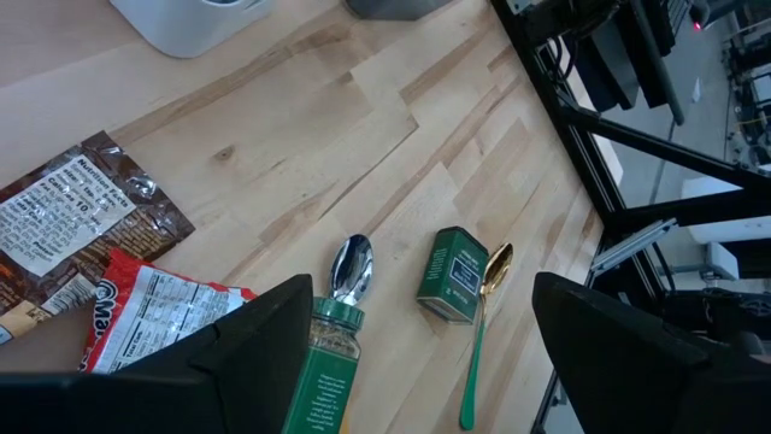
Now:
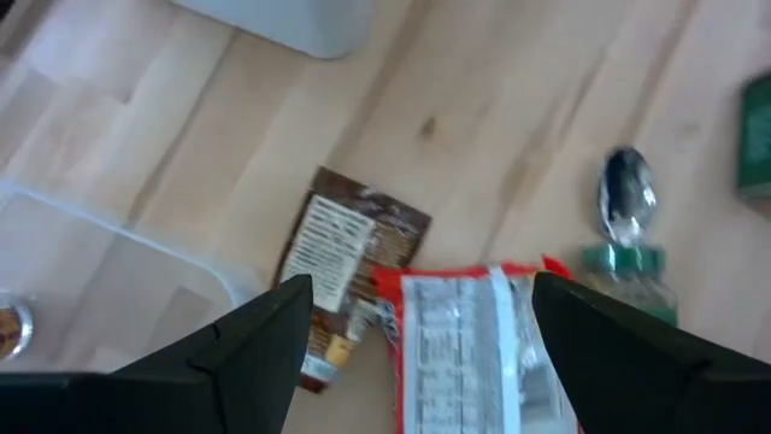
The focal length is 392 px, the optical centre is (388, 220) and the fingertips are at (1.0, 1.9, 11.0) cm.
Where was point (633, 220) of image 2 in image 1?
[351, 291]
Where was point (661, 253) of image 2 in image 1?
[361, 315]
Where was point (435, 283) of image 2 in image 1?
[174, 283]
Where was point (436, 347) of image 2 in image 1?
[148, 342]
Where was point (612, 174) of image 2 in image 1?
[348, 250]
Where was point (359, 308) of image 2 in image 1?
[74, 282]
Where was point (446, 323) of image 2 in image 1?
[168, 322]
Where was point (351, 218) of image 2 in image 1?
[112, 193]
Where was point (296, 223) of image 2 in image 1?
[38, 169]
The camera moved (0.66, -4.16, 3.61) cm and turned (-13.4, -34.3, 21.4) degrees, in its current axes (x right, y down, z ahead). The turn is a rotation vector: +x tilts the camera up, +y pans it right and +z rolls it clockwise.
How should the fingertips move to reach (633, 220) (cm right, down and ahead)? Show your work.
Match in image 1: (351, 291)
Lens distortion: small
With the camera's turn undone = (351, 291) rotated by (13.4, 34.3, -21.4) degrees = (614, 162)
Shift in y = 162 - 220 = -58 px
Pixels from centre = 162 - 220 = -58 px
Depth = (focal length * move down - pixels from centre * move ahead) / shift = (392 * (-4.16) - (-58) * 3.61) / (-58) = (-1630.72 - (-209.38)) / (-58) = -1421.34 / (-58) = 24.5 cm
Right of the camera = (x - centre x) * depth / focal length = (633 - 388) * 24.5 / 392 = 15.3 cm
Down from the camera = (y - centre y) * depth / focal length = (220 - 220) * 24.5 / 392 = 0.0 cm
From the fingertips = (right, down, depth) - fingertips = (15.3, 0.0, 24.5) - (1.0, 1.9, 11.0) = (14.3, -1.9, 13.5) cm
Between the fingers? no
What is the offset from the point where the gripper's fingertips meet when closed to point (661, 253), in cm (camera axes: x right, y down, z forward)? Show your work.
Match in image 1: (361, 315)
Lens distortion: small
With the camera's turn undone = (361, 315) rotated by (13.4, 34.3, -21.4) degrees = (636, 183)
Shift in y = 183 - 253 = -70 px
Pixels from centre = 183 - 220 = -37 px
Depth = (focal length * move down - pixels from centre * move ahead) / shift = (392 * (-4.16) - (-37) * 3.61) / (-70) = (-1630.72 - (-133.57)) / (-70) = -1497.15 / (-70) = 21.4 cm
Right of the camera: about 15.1 cm
Down from the camera: about 1.8 cm
From the fingertips = (right, down, depth) - fingertips = (15.1, 1.8, 21.4) - (1.0, 1.9, 11.0) = (14.1, -0.1, 10.4) cm
Between the fingers? no
